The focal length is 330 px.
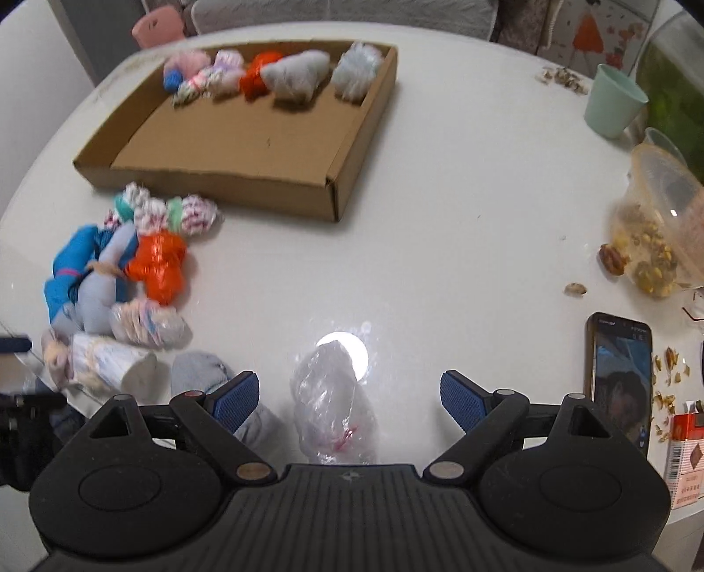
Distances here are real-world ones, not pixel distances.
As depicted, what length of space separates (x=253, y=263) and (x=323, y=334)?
0.229 feet

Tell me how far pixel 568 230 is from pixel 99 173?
0.43 m

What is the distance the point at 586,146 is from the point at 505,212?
6.99 inches

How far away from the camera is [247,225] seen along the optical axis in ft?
0.73

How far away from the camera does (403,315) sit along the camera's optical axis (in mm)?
199

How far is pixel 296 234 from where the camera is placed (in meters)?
0.22

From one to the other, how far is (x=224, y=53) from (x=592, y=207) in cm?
41.1

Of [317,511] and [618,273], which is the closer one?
[317,511]

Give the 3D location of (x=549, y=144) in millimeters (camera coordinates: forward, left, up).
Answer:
(263, -199, 171)

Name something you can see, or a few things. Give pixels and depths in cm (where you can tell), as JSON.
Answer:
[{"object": "phone", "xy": [618, 376], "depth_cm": 16.8}, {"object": "mint cup", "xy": [614, 106]}, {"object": "red packet", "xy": [684, 458]}, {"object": "cardboard tray", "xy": [247, 176], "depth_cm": 19.4}]

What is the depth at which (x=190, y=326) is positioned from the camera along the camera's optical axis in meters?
0.20

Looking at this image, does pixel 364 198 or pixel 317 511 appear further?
pixel 364 198

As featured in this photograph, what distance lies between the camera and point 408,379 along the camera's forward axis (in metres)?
0.19

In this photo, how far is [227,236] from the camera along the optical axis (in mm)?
220

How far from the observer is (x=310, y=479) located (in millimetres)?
56

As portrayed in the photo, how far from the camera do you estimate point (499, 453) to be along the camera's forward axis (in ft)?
0.23

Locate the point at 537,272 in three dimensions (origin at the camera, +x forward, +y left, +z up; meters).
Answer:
(0.211, -0.131, 0.027)
